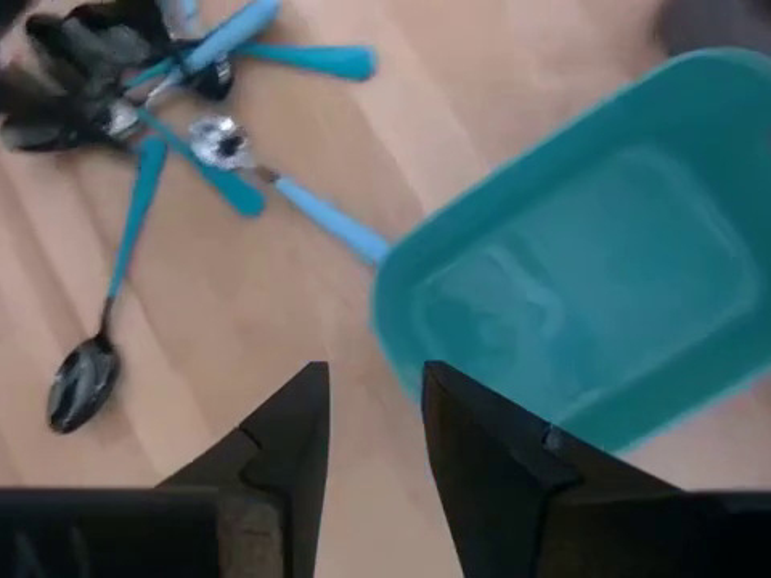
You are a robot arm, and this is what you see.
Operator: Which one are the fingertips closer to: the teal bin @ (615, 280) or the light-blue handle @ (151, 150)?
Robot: teal bin
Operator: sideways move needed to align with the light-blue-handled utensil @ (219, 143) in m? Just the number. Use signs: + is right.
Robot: -0.080
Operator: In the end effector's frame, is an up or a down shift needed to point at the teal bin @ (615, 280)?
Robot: down
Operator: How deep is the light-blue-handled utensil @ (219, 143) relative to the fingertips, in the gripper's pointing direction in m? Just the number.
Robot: 0.258
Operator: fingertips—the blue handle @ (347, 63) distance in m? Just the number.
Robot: 0.274
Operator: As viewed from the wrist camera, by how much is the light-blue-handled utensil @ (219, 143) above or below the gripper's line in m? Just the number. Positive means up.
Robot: 0.028
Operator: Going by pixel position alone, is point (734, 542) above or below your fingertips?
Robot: below
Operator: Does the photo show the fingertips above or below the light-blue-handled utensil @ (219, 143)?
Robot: below
